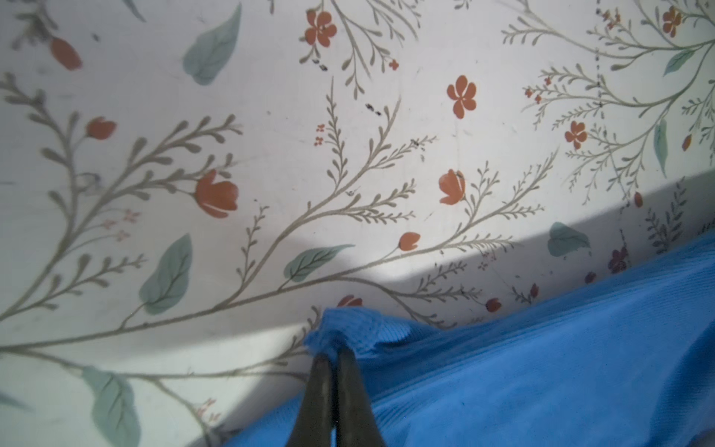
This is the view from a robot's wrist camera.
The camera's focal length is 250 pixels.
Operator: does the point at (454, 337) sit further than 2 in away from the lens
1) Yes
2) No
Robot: 1
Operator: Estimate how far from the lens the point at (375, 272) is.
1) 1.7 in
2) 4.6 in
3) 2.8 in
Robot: 2
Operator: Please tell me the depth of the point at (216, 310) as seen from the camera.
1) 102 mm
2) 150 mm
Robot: 1
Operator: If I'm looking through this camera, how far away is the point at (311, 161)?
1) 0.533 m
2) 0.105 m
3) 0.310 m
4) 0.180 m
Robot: 2
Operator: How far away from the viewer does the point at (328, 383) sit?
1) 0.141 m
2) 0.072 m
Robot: 2
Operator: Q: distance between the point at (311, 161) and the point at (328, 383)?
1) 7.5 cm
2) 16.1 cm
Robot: 1
